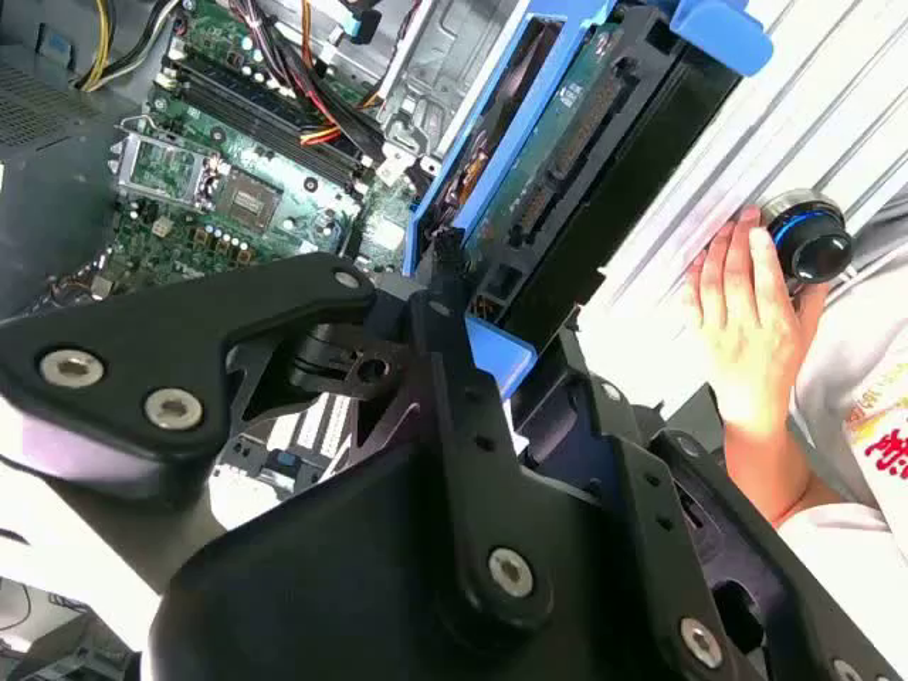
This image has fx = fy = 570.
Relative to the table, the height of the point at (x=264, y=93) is 2.3 cm.
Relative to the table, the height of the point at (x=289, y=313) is 36.3 cm.
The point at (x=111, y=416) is 39.6 cm above the table.
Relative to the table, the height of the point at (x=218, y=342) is 37.7 cm.
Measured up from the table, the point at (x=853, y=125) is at 0.0 cm.
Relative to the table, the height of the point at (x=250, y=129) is 1.8 cm.
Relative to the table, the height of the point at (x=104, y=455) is 39.9 cm.
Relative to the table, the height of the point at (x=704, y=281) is 2.5 cm.
